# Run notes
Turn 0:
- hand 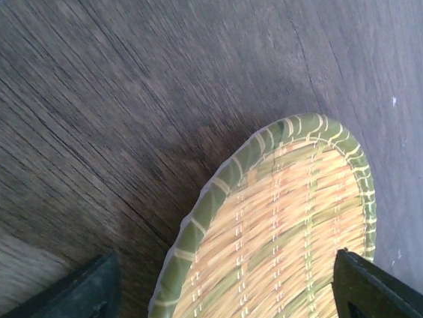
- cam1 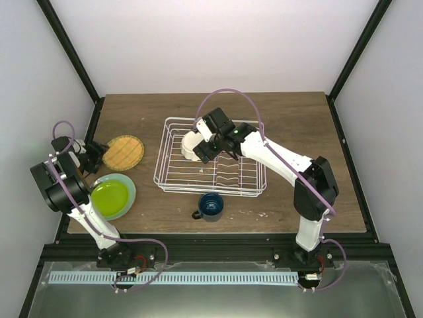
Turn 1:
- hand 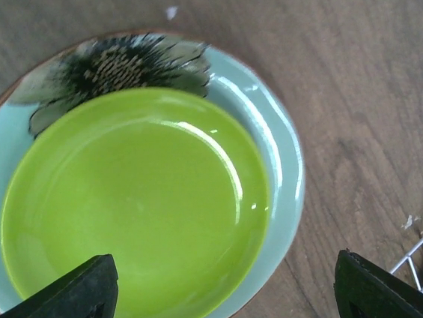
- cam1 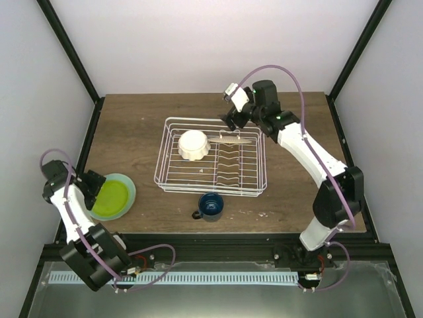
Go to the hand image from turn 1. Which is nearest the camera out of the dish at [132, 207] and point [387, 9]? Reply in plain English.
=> When the dish at [132, 207] and point [387, 9] are compared by distance to the camera, the closer is the dish at [132, 207].
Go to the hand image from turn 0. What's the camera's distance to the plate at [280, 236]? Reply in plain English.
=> Relative to the camera, the plate at [280, 236] sits at a depth of 0.146 m.
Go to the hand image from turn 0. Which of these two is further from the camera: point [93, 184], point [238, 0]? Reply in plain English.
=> Measured from the camera, the farther of point [93, 184] and point [238, 0] is point [238, 0].
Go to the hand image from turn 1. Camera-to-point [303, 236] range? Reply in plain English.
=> Measured from the camera, point [303, 236] is 0.253 m away.
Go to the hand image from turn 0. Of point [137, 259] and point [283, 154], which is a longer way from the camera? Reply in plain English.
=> Seen from the camera, of point [137, 259] and point [283, 154] the further one is point [283, 154].
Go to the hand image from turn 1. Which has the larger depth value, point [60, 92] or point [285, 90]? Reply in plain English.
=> Comparing point [285, 90] and point [60, 92], the more distant object is point [285, 90].
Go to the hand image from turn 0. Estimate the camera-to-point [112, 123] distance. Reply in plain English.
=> Point [112, 123] is at a depth of 0.095 m.
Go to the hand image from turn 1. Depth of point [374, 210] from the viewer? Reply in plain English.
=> Measured from the camera, point [374, 210] is 0.284 m away.
